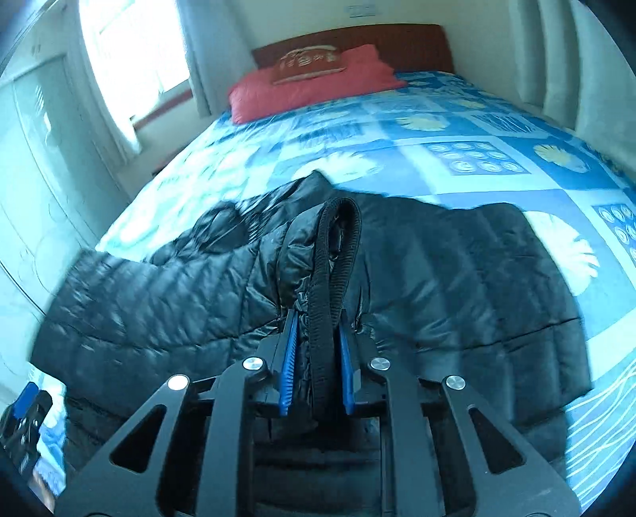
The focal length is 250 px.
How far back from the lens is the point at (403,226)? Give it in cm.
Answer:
22.8 centimeters
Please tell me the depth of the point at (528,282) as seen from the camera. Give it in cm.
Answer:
14.9 centimeters
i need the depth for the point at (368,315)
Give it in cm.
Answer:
17.9 centimeters
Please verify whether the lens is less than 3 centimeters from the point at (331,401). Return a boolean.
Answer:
false
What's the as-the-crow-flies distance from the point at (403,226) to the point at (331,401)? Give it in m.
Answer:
0.187 meters
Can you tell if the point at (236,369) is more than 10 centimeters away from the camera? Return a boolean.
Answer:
false
